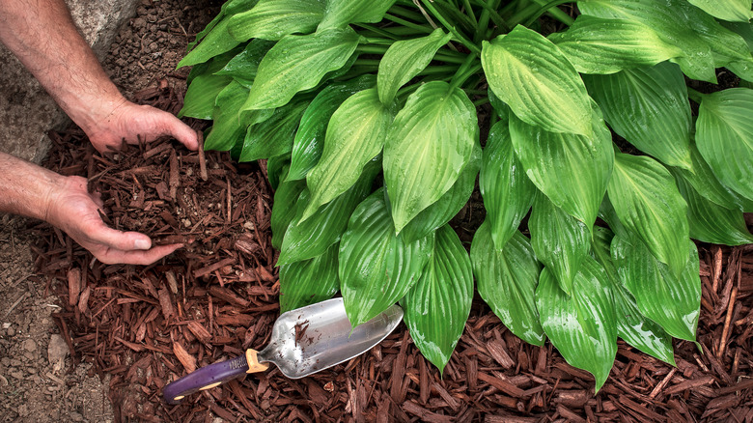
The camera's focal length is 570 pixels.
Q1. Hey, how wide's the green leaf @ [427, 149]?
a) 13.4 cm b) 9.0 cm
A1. b)

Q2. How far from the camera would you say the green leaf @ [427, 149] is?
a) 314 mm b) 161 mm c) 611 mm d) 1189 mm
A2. c)

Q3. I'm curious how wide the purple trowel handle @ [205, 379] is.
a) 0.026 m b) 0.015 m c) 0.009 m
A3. a)

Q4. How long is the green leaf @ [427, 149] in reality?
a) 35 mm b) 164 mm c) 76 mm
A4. b)

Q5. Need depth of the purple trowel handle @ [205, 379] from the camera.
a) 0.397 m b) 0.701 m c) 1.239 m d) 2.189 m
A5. b)

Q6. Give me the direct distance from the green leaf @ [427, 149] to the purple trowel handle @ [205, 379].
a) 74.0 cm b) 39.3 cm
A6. b)

